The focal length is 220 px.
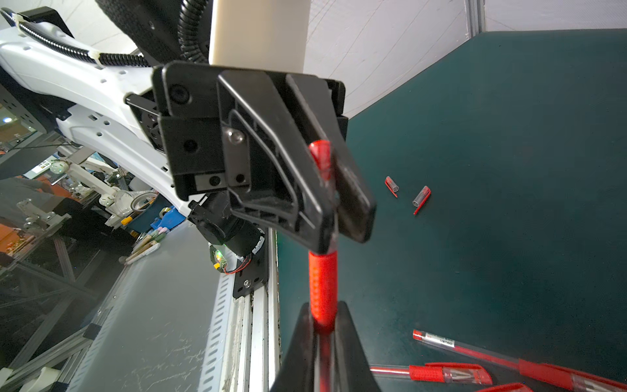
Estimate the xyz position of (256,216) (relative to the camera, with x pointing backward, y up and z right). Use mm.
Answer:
(-119, -12, -34)

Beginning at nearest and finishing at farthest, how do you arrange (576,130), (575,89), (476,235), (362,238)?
1. (362,238)
2. (476,235)
3. (576,130)
4. (575,89)

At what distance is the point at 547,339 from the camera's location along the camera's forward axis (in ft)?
0.611

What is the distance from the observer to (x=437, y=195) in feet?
1.093

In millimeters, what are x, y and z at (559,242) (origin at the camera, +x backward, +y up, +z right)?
(-226, -50, 246)

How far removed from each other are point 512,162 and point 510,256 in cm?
14.4

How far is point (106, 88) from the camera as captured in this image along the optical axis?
0.240 m

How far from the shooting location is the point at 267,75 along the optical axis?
11.5 cm

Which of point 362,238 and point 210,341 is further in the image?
point 210,341

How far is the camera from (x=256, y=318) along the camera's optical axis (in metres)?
0.335

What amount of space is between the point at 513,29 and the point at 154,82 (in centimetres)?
78.8

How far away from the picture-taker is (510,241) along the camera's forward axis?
9.74 inches

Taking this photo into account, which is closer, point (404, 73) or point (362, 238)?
point (362, 238)

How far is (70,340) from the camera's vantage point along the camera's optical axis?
0.520 m

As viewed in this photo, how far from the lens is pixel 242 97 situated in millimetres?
102

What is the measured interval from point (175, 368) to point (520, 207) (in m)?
0.533

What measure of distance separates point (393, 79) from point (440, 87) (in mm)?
161
